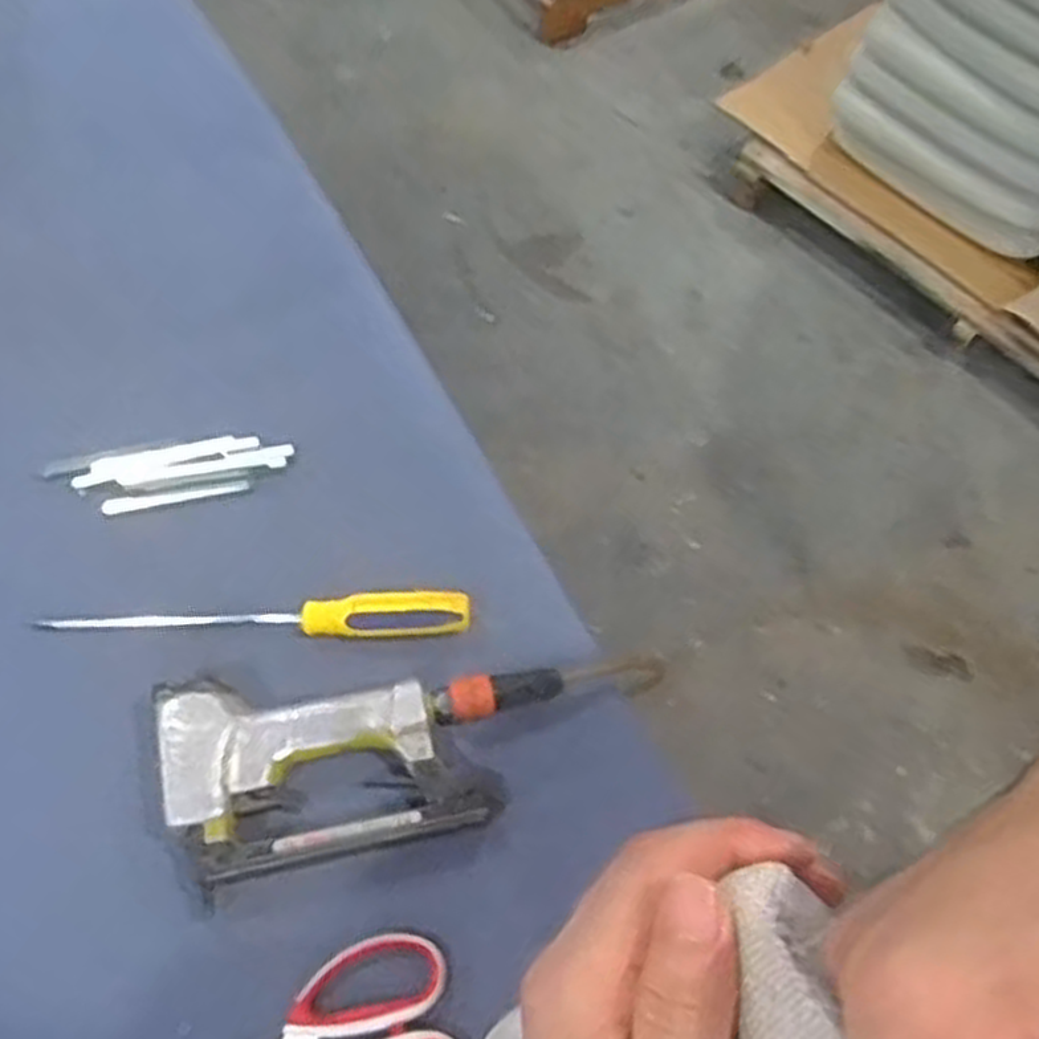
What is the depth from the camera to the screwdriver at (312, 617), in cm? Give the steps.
Edge pixels: (33, 622), (471, 619)
True span parallel to the image plane ≈ 30.0 cm
Span in the image = √((471 - 33)² + (622 - 619)²) = 438 px
Focal length ≈ 1020 px
Depth = focal length × true span / span in the image = 1020 × 30.0 / 438 = 69.9 cm
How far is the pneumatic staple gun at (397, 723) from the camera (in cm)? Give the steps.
Edge pixels: (155, 708), (660, 680)
True span parallel to the image plane ≈ 32.4 cm
Span in the image = √((660 - 155)² + (708 - 680)²) = 506 px
Depth = focal length × true span / span in the image = 1020 × 32.4 / 506 = 65.3 cm
